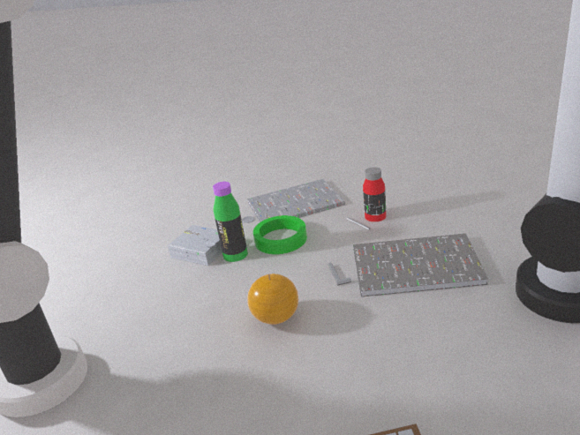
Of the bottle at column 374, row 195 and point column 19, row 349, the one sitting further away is the bottle at column 374, row 195.
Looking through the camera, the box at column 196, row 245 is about 104.3 centimetres away.
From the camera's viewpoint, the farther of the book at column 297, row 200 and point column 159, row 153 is point column 159, row 153.
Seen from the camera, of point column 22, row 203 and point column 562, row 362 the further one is point column 22, row 203.
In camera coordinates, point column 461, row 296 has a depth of 87.3 centimetres.
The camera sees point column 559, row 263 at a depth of 76.3 centimetres.
